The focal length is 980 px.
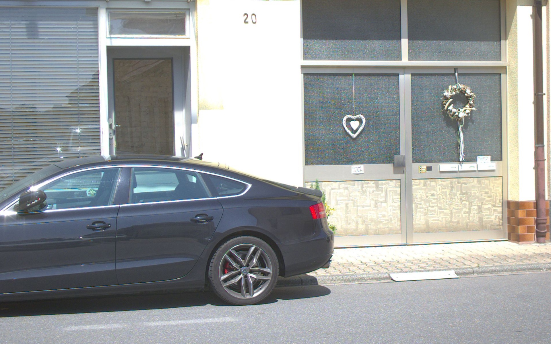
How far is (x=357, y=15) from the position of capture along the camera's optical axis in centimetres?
1244

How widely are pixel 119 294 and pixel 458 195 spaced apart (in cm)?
556

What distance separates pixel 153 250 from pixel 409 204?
4883 mm

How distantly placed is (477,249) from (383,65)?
266 centimetres

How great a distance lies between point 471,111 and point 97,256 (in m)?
6.00

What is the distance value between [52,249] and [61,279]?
0.26 meters

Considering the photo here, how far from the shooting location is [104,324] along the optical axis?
8.25m

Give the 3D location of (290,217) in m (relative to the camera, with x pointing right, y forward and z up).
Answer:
(0.16, 9.08, -0.45)

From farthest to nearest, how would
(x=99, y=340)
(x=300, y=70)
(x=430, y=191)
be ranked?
(x=430, y=191) → (x=300, y=70) → (x=99, y=340)

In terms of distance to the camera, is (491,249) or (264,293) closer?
(264,293)

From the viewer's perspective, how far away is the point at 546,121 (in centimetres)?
1270

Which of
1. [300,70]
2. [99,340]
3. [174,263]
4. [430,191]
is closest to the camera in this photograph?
[99,340]

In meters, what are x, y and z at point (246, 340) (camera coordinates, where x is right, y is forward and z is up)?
(-0.21, 7.31, -1.28)

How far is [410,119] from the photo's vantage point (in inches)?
498

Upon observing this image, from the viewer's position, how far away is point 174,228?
8.74 m

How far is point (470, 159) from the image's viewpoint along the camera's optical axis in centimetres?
1282

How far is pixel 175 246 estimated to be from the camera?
8.68 m

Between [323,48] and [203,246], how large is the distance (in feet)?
14.4

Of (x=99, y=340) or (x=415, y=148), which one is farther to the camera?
(x=415, y=148)

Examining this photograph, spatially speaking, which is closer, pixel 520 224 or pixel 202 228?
pixel 202 228

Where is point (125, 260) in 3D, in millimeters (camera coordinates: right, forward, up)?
(-1306, 8651, -804)

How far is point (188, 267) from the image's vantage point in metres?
8.72

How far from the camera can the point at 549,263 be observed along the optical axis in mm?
11713
